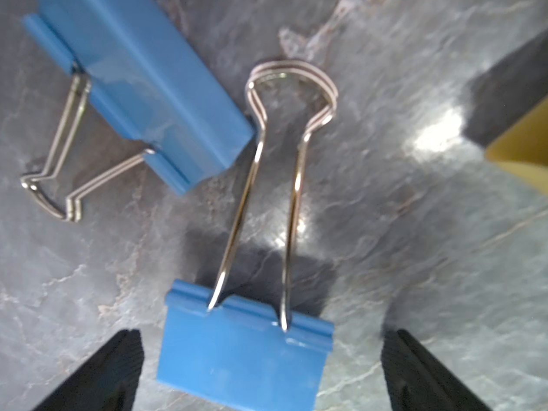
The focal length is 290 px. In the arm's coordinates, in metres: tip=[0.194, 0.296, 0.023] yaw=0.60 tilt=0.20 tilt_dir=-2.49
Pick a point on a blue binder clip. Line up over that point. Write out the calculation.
Blue binder clip: pixel (241, 366)
Going straight down, the gripper lands at: (260, 349)
Gap right in the image: about -0.004 m
Gap up in the image: about 0.001 m
Image right, in the arm's axes = (cos(yaw), sin(yaw)) = (cos(0.60), sin(0.60)) = (0.825, 0.565)
Image up, in the arm's axes = (-sin(yaw), cos(yaw)) = (-0.565, 0.825)
Move = gap right * image right + gap up * image up = -0.004 * (0.825, 0.565) + 0.001 * (-0.565, 0.825) = (-0.004, -0.001) m
Target = tip + move = (0.194, 0.296) + (-0.004, -0.001) = (0.190, 0.295) m
Length of the move = sqrt((-0.004)^2 + (-0.001)^2) = 0.004 m
Lined up to begin with (within 0.02 m)? 0.004 < 0.02, so yes
